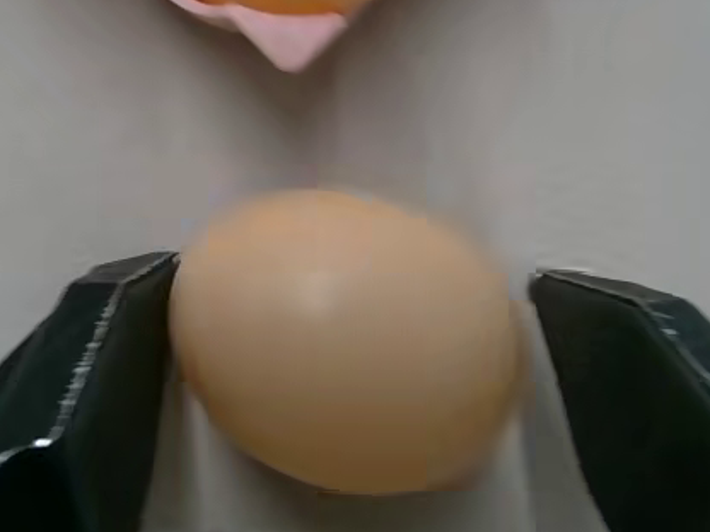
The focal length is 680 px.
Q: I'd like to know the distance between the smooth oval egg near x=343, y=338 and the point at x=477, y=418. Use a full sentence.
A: The distance from the smooth oval egg near x=343, y=338 to the point at x=477, y=418 is 1.9 cm.
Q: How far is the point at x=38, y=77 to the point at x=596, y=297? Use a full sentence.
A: The vector from the point at x=38, y=77 to the point at x=596, y=297 has a length of 8.5 cm.
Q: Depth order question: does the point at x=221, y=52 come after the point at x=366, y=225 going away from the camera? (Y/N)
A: Y
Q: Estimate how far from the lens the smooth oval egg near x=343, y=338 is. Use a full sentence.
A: From where the picture was taken, the smooth oval egg near x=343, y=338 is about 7.5 cm away.
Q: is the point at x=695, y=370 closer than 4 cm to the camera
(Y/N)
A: N
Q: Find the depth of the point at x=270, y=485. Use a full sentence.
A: The point at x=270, y=485 lies at roughly 9.6 cm from the camera.
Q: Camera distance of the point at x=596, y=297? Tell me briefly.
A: The point at x=596, y=297 is at a depth of 8.4 cm.
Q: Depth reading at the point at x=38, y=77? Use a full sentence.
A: The z-distance from the camera to the point at x=38, y=77 is 9.9 cm.
